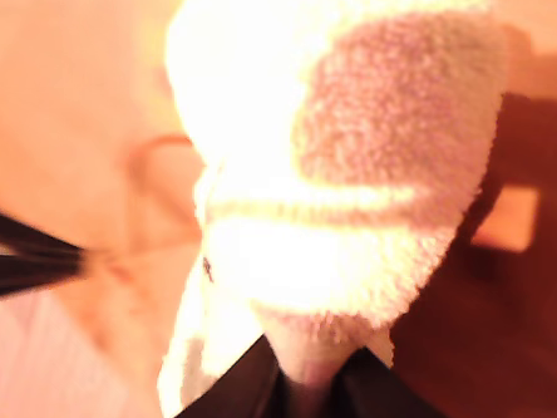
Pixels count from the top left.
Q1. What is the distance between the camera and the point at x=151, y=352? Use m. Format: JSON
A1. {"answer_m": 0.271}

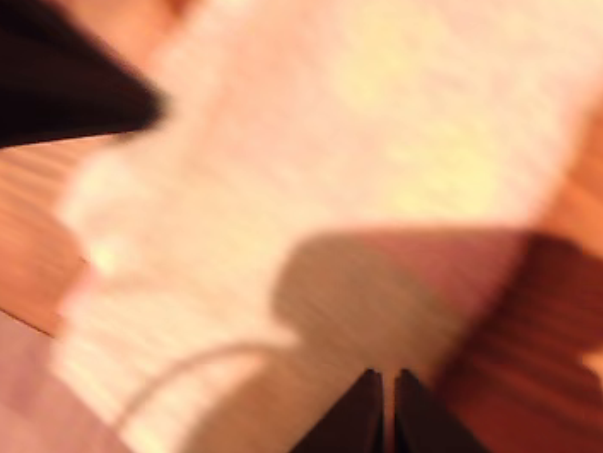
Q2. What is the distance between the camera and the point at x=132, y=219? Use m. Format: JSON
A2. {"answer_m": 0.268}

